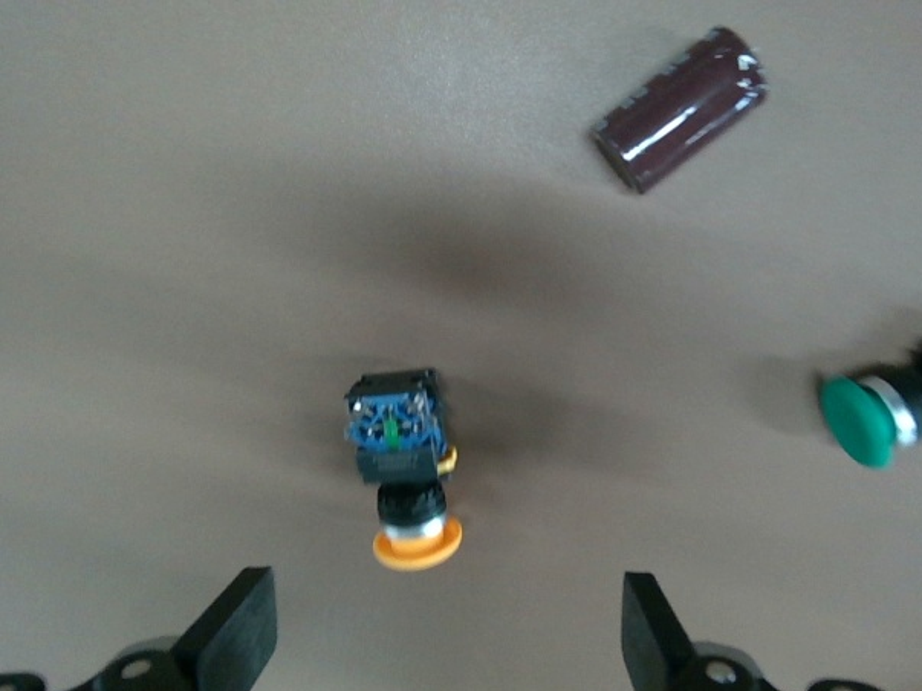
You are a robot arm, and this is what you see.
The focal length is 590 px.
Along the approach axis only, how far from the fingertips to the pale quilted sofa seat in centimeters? pale quilted sofa seat not visible
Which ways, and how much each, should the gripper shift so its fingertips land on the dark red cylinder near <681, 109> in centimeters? right 7.3 cm / up 14.1 cm / forward 4.6 cm
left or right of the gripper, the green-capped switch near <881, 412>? right
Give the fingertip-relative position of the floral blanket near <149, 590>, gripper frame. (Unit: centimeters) not visible
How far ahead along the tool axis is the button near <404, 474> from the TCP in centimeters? 7.8 cm
